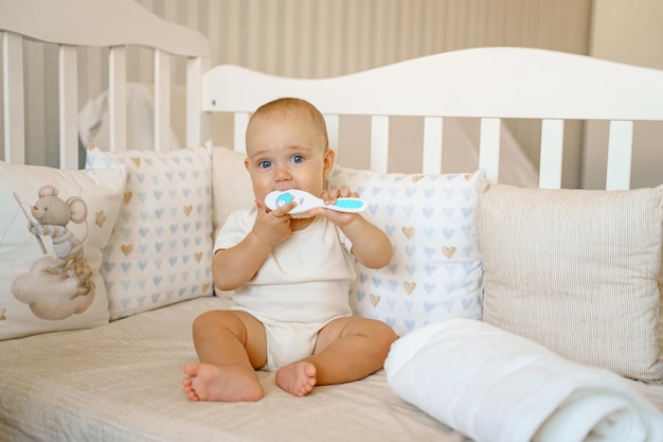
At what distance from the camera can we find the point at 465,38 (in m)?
2.77

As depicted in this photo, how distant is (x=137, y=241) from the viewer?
1373mm

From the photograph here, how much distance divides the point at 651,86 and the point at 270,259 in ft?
2.16

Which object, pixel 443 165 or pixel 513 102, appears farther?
pixel 443 165

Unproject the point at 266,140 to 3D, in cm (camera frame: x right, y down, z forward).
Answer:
(-10, -12, 114)

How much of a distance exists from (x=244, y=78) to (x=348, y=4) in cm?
82

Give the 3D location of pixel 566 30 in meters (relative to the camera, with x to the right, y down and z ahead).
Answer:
(0.98, -0.80, 3.19)

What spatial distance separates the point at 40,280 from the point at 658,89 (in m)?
1.01

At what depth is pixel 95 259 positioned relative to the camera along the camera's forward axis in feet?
4.18

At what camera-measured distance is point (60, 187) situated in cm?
121

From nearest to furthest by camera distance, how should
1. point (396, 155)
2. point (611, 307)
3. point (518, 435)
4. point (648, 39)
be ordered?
point (518, 435)
point (611, 307)
point (396, 155)
point (648, 39)

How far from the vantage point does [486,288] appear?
1217 millimetres

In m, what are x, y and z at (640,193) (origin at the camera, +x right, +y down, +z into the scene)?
(0.44, -0.04, 1.08)

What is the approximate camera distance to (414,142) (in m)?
2.38

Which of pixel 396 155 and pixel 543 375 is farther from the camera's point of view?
pixel 396 155

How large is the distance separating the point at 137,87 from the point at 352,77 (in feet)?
1.71

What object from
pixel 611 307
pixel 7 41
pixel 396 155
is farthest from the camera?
pixel 396 155

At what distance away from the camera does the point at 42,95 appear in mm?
1629

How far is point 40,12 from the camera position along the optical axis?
135 centimetres

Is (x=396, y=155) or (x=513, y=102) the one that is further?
(x=396, y=155)

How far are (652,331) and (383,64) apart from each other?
1589 mm

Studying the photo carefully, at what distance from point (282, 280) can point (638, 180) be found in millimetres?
1997

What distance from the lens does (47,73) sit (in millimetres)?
1632
